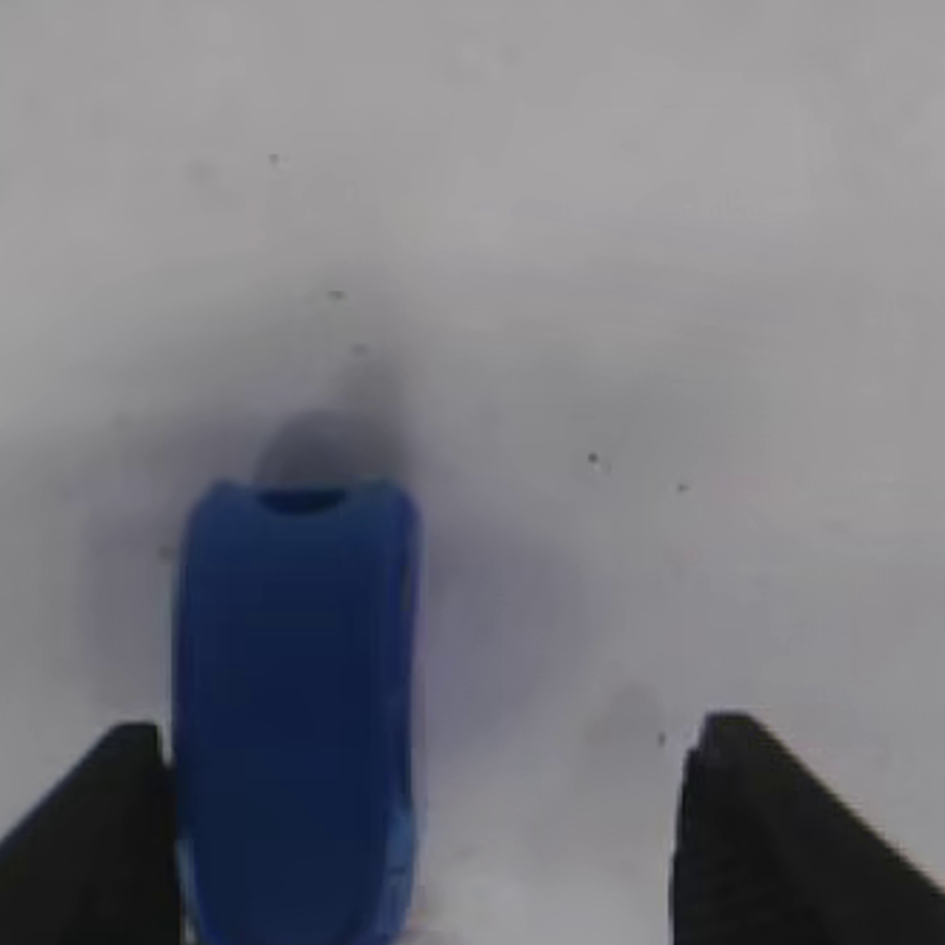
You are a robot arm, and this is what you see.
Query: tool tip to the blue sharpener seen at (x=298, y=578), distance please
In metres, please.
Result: My estimate: 0.022 m.
